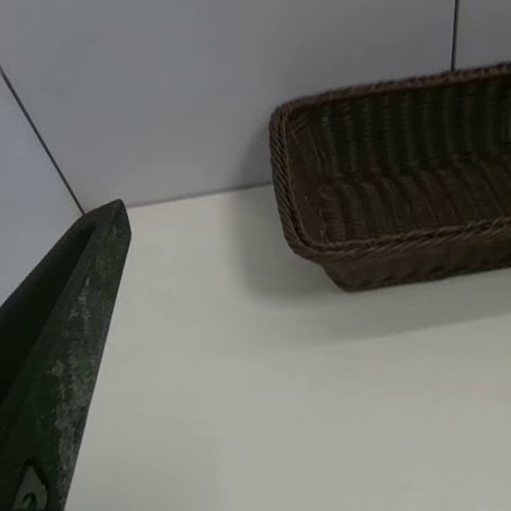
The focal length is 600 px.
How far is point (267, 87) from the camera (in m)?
0.562
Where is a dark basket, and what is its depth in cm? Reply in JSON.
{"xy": [457, 168], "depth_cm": 61.5}
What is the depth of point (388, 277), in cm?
51.8
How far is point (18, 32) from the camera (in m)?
0.495
